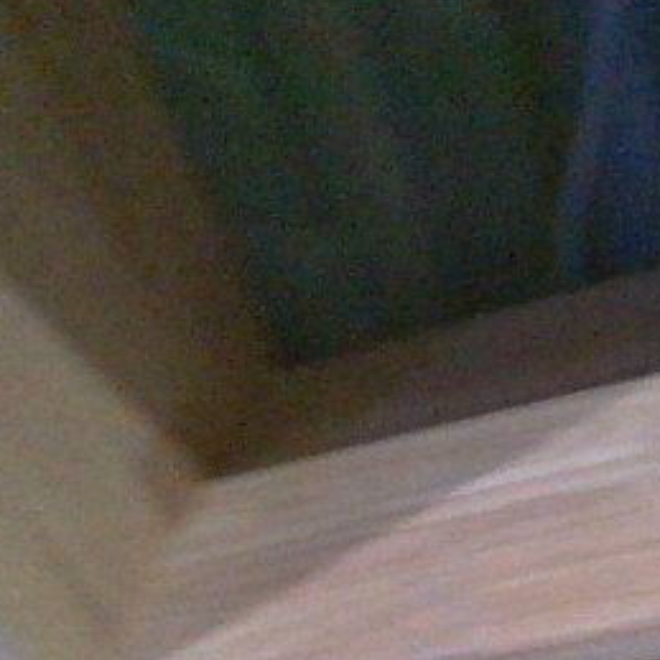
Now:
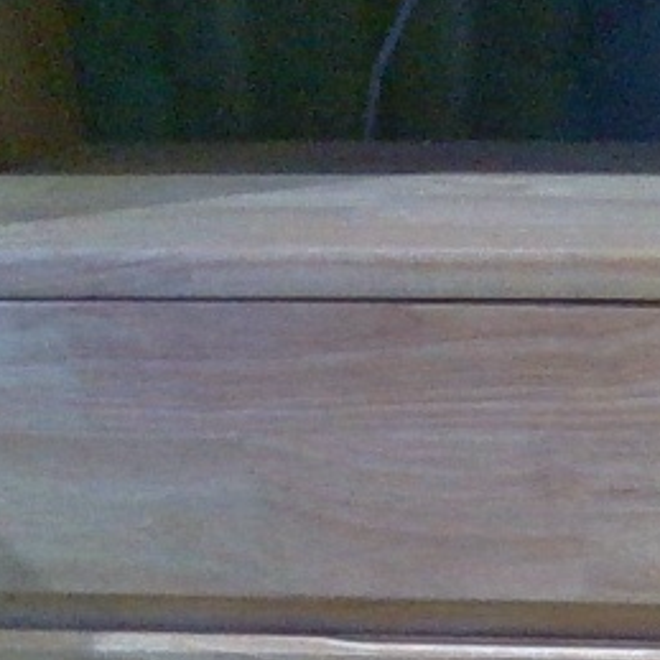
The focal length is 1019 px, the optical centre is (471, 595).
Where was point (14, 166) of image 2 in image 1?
[225, 459]
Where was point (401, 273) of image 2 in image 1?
out of view
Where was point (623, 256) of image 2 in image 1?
out of view
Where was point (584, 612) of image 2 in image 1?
out of view
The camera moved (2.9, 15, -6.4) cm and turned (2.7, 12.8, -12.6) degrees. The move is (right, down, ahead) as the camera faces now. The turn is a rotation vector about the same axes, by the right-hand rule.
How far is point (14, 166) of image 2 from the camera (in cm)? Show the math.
In image 1: (225, 459)
Lens distortion: small
With the camera's turn undone = (225, 459) rotated by (-2.7, -12.8, 12.6) degrees = (5, 418)
Parallax in y = 418 − 166 = 252 px
Pixels from centre = 418 − 595 = -177 px
Depth = (focal length × move down − pixels from centre × move ahead) / parallax = (1019 × 15 − (-177) × (-6.4)) / 252 = (15285 − 1132.8) / 252 = 14152.2 / 252 = 56.2 cm
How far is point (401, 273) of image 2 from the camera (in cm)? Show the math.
In image 1: out of view, so can't triangulate
Estimated depth ≈ 37.2 cm
